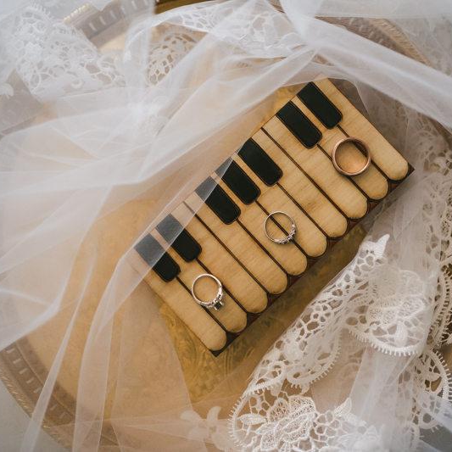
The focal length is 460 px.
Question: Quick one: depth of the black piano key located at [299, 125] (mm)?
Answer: Roughly 258mm

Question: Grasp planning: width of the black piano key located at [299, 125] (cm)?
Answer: Roughly 1.2cm

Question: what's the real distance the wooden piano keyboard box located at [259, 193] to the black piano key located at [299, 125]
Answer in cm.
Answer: Roughly 4.5cm

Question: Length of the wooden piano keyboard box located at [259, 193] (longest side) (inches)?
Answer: Roughly 6.0in

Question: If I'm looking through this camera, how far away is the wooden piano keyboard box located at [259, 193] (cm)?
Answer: Roughly 25.8cm

